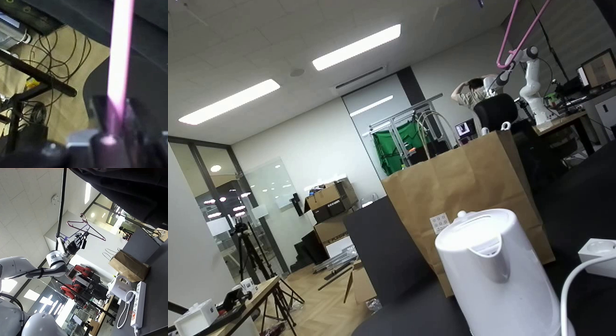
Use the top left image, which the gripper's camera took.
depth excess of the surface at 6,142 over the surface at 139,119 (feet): 8
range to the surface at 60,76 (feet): 9
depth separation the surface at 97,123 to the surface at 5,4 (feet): 9
